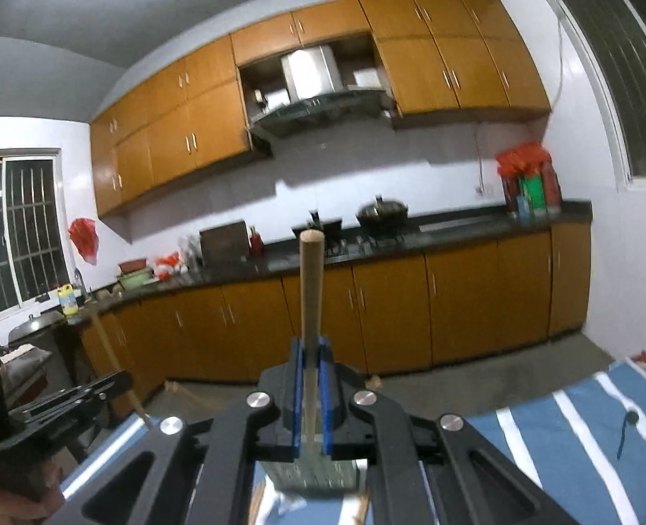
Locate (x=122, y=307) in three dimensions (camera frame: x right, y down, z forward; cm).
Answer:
(-137.0, 29.1, 154.8)

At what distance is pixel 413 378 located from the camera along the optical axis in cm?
144.9

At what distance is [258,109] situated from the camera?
179.0cm

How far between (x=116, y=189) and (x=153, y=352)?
1.37m

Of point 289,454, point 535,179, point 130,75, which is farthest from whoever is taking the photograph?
point 130,75

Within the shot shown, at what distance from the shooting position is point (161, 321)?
1.70 metres

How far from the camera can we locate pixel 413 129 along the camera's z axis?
1.73 metres

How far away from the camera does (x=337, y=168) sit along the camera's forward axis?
1.88 m

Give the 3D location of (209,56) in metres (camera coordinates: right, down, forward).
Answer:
(-0.776, -1.478, 1.468)

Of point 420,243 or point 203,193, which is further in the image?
point 203,193

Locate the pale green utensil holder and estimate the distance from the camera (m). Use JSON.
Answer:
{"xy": [312, 478], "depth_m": 0.298}

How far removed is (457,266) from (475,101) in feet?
3.30

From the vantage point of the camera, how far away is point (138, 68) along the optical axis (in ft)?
5.20

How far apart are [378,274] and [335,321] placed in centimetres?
34.5

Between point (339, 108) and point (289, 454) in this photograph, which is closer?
point (289, 454)

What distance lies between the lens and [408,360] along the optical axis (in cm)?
146.8

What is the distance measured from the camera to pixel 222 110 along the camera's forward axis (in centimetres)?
154.4

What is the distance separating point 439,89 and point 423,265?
104.5cm
